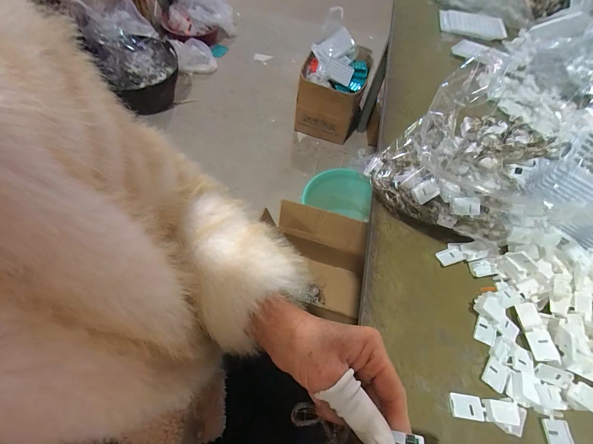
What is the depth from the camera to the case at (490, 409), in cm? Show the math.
Opposite edges: (450, 404), (519, 416)
Physical span across the line of sight ≈ 6.4 cm
Span in pixels = √((519 - 450)² + (416 - 404)²) = 70 px
Focal length ≈ 270 px
Distance = focal length × physical span / span in pixels = 270 × 6.4 / 70 = 24.7 cm
